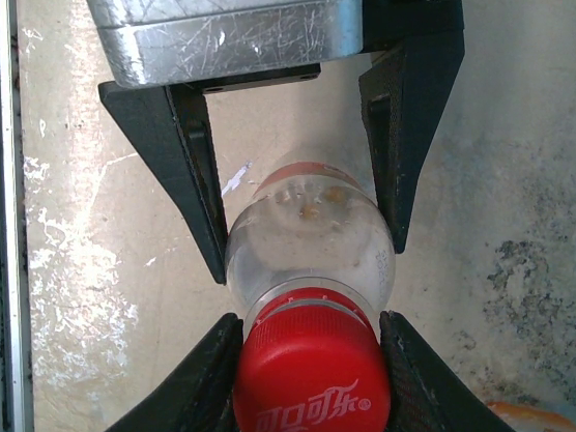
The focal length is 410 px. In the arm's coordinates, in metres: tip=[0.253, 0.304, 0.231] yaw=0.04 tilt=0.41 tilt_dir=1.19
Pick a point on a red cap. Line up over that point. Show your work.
Red cap: pixel (311, 385)
Spot straight below the gripper: (312, 330)
Error right in the picture: about -0.003 m
Error up in the picture: about -0.002 m
Picture right, in the arm's axes = (cos(yaw), sin(yaw)) = (cos(0.04), sin(0.04)) = (0.999, 0.040)
Picture up, in the arm's axes = (-sin(yaw), cos(yaw)) = (-0.040, 0.999)
Move = error right * picture right + error up * picture up = -0.003 * (0.999, 0.040) + (-0.002) * (-0.040, 0.999) = (-0.003, -0.002) m
New position = tip + move = (0.253, 0.304) + (-0.003, -0.002) = (0.250, 0.302) m
Distance to move = sqrt((-0.003)^2 + (-0.002)^2) = 0.004 m
Lined up before moving (within 0.02 m)? 0.004 < 0.02, so yes
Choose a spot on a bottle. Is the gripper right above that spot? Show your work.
Bottle: pixel (311, 257)
Spot straight below the gripper: (312, 330)
Error right in the picture: about 0.004 m
Error up in the picture: about 0.011 m
Picture right, in the arm's axes = (cos(yaw), sin(yaw)) = (cos(0.04), sin(0.04)) = (0.999, 0.040)
Picture up, in the arm's axes = (-sin(yaw), cos(yaw)) = (-0.040, 0.999)
Move = error right * picture right + error up * picture up = 0.004 * (0.999, 0.040) + 0.011 * (-0.040, 0.999) = (0.004, 0.011) m
New position = tip + move = (0.253, 0.304) + (0.004, 0.011) = (0.257, 0.315) m
Distance to move = sqrt(0.004^2 + 0.011^2) = 0.012 m
Lined up (within 0.02 m)? 0.012 < 0.02, so yes
